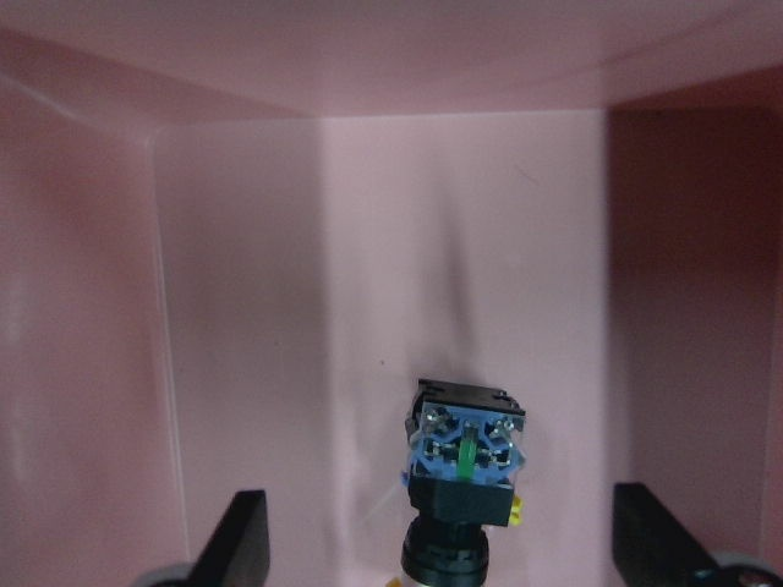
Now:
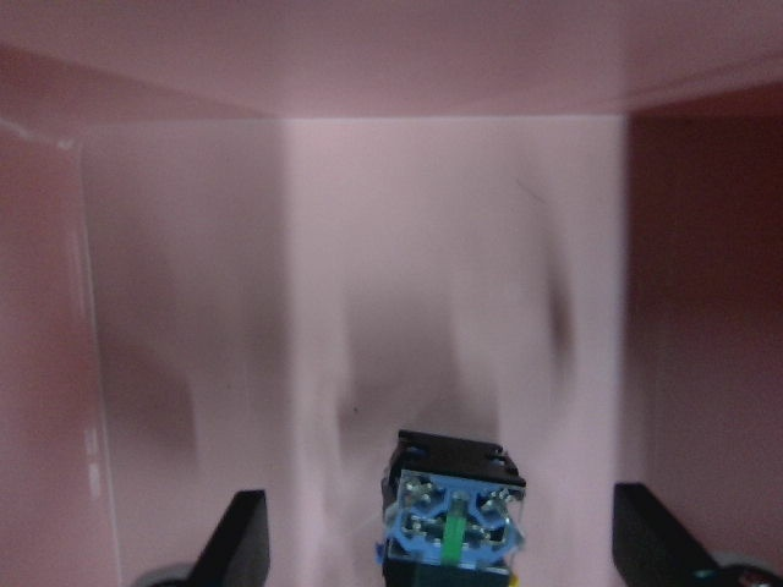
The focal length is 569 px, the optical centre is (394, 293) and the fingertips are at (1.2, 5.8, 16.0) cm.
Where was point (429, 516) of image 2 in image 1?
[446, 442]
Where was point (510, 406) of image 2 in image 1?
[511, 360]
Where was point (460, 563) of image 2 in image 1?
[472, 480]
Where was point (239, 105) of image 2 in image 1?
[284, 107]
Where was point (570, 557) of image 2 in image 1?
[566, 486]
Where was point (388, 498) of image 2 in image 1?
[412, 429]
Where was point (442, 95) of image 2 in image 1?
[452, 96]
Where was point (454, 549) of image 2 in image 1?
[467, 468]
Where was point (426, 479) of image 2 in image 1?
[443, 411]
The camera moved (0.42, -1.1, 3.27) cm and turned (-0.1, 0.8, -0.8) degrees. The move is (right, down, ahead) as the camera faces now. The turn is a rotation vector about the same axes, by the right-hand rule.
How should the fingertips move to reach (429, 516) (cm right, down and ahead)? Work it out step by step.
Same point in image 1: (446, 442)
Lens distortion: small
With the camera's turn undone = (446, 442) rotated by (0.1, -0.8, 0.8) degrees = (436, 441)
Parallax in y = 441 − 516 = -75 px
Pixels from centre = 441 − 293 = 148 px
Depth = (focal length × move down − pixels from centre × move ahead) / parallax = (569 × (-1.1) − 148 × 3.27) / (-75) = (-625.9 − 483.96) / (-75) = -1109.86 / (-75) = 14.8 cm
Right of the camera = (x − centre x) × depth / focal length = (429 − 394) × 14.8 / 569 = 0.9 cm
Down from the camera = (y − centre y) × depth / focal length = (516 − 293) × 14.8 / 569 = 5.8 cm
Offset = (right, down, depth) − fingertips = (0.9, 5.8, 14.8) − (1.2, 5.8, 16.0) = (-0.3, 0.0, -1.2) cm
Between the fingers? yes
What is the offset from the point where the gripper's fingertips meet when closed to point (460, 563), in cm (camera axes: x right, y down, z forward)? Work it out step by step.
Same point in image 1: (472, 480)
Lens distortion: small
With the camera's turn undone = (472, 480) rotated by (0.1, -0.8, 0.8) degrees = (461, 480)
Parallax in y = 480 − 563 = -83 px
Pixels from centre = 480 − 293 = 187 px
Depth = (focal length × move down − pixels from centre × move ahead) / parallax = (569 × (-1.1) − 187 × 3.27) / (-83) = (-625.9 − 611.49) / (-83) = -1237.39 / (-83) = 14.9 cm
Right of the camera = (x − centre x) × depth / focal length = (460 − 394) × 14.9 / 569 = 1.7 cm
Down from the camera = (y − centre y) × depth / focal length = (563 − 293) × 14.9 / 569 = 7.1 cm
Offset = (right, down, depth) − fingertips = (1.7, 7.1, 14.9) − (1.2, 5.8, 16.0) = (0.5, 1.3, -1.1) cm
Between the fingers? maybe
